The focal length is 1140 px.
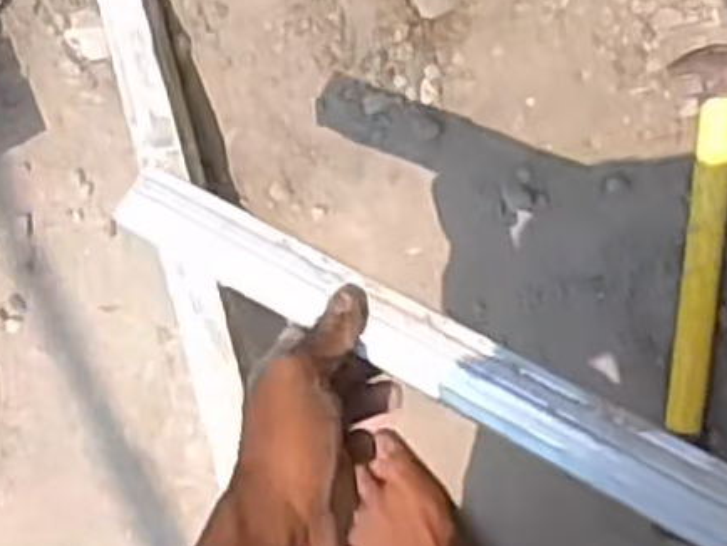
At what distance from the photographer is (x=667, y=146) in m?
0.819

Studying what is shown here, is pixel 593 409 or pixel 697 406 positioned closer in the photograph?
pixel 593 409

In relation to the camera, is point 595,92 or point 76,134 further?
point 76,134

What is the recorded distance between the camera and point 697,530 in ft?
1.691

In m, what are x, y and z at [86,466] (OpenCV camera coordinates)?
(-0.229, 0.157, 0.963)

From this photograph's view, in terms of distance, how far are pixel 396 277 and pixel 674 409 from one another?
0.222 m

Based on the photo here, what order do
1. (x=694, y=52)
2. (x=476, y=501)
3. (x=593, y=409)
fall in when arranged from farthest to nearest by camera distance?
1. (x=476, y=501)
2. (x=694, y=52)
3. (x=593, y=409)

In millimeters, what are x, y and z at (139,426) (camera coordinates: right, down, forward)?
(-183, 122, 948)

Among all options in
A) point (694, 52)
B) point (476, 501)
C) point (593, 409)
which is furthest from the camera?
point (476, 501)

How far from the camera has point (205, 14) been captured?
862 millimetres

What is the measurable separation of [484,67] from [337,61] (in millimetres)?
110

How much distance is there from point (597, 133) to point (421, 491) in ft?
0.991

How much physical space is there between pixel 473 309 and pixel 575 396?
1.157 feet

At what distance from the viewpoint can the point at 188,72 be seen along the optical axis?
87.1 centimetres

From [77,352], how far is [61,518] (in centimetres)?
14.2

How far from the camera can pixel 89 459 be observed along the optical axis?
3.149ft

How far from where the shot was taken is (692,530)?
1.691 feet

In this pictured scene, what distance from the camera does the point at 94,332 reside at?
0.939 m

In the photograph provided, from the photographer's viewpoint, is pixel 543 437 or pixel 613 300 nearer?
pixel 543 437

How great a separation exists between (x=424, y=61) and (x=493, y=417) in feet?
1.217

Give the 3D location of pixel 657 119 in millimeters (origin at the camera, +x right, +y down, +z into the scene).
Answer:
(210, -111, 815)

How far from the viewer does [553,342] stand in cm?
87.2

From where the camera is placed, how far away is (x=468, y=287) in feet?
2.876
